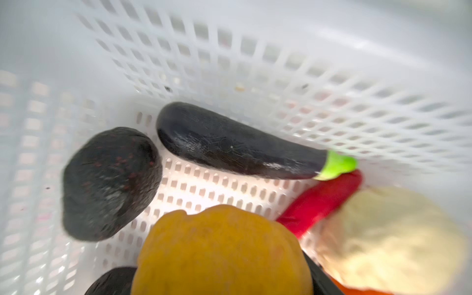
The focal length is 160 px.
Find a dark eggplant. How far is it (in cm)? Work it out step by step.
Pixel: (202, 136)
Edge pixels: (156, 121), (329, 179)
Size in pixels = sqrt((329 - 156)**2 + (179 - 121)**2) = 182 px
Physical size ~ 13.7 cm
Distance = focal length * physical size / size in pixels = 160 * 13.7 / 182 = 12.0 cm
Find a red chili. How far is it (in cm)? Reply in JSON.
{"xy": [318, 201], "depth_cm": 14.1}
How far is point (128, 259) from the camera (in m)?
0.173
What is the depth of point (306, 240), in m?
0.164
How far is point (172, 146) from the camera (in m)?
0.122
